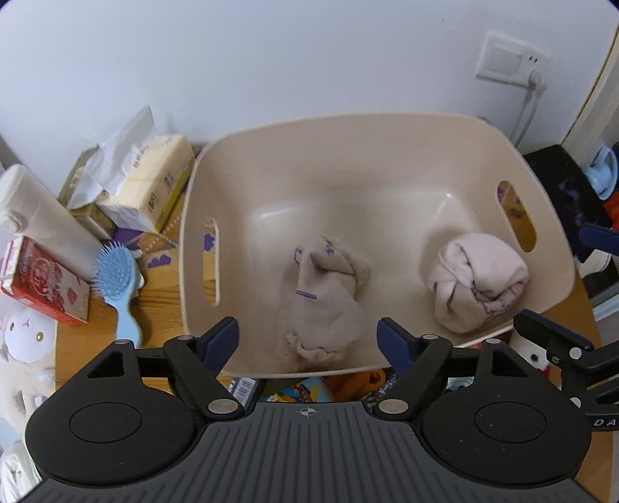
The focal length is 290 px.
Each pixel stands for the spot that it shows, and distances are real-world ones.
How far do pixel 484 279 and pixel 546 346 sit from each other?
4.10 inches

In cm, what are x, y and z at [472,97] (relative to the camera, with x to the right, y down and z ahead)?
(27.3, -26.7, 36.9)

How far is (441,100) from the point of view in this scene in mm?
374

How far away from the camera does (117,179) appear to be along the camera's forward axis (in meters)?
0.27

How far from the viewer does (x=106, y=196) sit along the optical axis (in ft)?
0.89

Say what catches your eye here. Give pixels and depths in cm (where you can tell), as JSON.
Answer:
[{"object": "black box", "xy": [561, 186]}, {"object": "tissue pack", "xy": [151, 186], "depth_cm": 27.8}, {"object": "red carton", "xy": [43, 283]}, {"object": "white bottle", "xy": [43, 217]}, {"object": "white plush toy", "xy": [23, 337]}, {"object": "beige plastic basket", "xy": [348, 163], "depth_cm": 27.3}]

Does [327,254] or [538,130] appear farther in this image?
[538,130]

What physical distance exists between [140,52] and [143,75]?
0.03 meters

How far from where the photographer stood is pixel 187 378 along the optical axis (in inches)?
2.81

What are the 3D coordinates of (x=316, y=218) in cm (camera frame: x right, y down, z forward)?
(0.8, -4.2, 30.9)

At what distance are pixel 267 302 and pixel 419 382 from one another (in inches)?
8.57

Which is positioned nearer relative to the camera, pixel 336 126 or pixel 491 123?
pixel 336 126

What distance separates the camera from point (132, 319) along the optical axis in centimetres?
25.5

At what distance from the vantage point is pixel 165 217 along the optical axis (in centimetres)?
32.0

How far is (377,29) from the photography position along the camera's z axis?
0.865 feet

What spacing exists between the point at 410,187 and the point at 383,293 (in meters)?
0.13

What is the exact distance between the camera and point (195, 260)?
0.19 meters

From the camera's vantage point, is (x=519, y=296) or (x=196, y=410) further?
(x=519, y=296)
